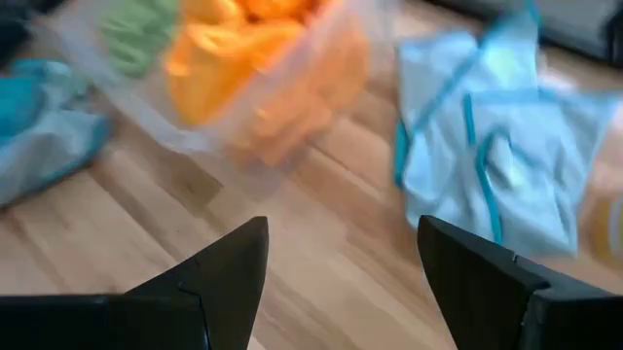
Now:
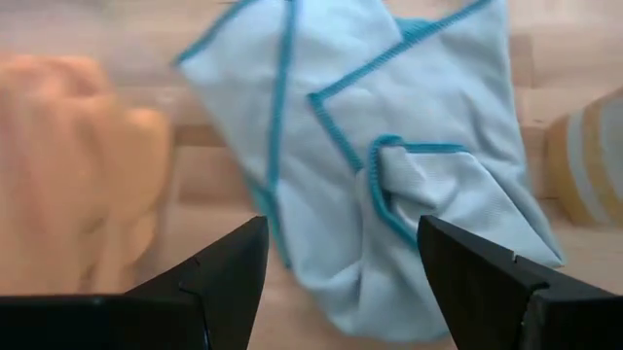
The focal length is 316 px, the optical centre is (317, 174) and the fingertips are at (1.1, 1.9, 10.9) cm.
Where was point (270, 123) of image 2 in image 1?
[434, 97]
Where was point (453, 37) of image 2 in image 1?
[572, 113]
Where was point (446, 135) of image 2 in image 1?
[536, 157]
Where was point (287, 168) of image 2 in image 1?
[429, 126]
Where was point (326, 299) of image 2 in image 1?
[412, 201]
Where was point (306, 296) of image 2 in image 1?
[400, 194]
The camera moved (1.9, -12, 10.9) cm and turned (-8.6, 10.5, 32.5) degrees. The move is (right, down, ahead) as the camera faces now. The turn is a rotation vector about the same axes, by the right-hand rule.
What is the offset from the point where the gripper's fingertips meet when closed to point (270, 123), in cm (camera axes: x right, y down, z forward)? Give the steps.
Same point in image 1: (434, 97)
Lens distortion: small
With the camera's turn undone = (434, 97) rotated by (8.6, -10.5, -32.5) degrees = (306, 13)
Parallax in y = 13 - 123 = -110 px
Pixels from centre = 13 - 174 = -161 px
Depth = (focal length * move down - pixels from centre * move ahead) / parallax = (316 * (-12) - (-161) * 10.9) / (-110) = (-3792 - (-1754.9)) / (-110) = -2037.1 / (-110) = 18.5 cm
Right of the camera = (x - centre x) * depth / focal length = (270 - 317) * 18.5 / 316 = -2.8 cm
Down from the camera = (y - centre y) * depth / focal length = (123 - 174) * 18.5 / 316 = -3.0 cm
From the fingertips = (right, down, depth) - fingertips = (-2.8, -3.0, 18.5) - (1.1, 1.9, 10.9) = (-3.9, -4.9, 7.6) cm
Would the fingertips close on that exact spot? no
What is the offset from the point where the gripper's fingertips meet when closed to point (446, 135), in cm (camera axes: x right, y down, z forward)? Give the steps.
Same point in image 1: (536, 157)
Lens distortion: small
With the camera's turn undone = (536, 157) rotated by (8.6, -10.5, -32.5) degrees = (417, 20)
Parallax in y = 20 - 135 = -115 px
Pixels from centre = 20 - 174 = -154 px
Depth = (focal length * move down - pixels from centre * move ahead) / parallax = (316 * (-12) - (-154) * 10.9) / (-115) = (-3792 - (-1678.6)) / (-115) = -2113.4 / (-115) = 18.4 cm
Right of the camera = (x - centre x) * depth / focal length = (446 - 317) * 18.4 / 316 = 7.5 cm
Down from the camera = (y - centre y) * depth / focal length = (135 - 174) * 18.4 / 316 = -2.3 cm
From the fingertips = (right, down, depth) - fingertips = (7.5, -2.3, 18.4) - (1.1, 1.9, 10.9) = (6.4, -4.2, 7.5) cm
Would the fingertips close on that exact spot? no
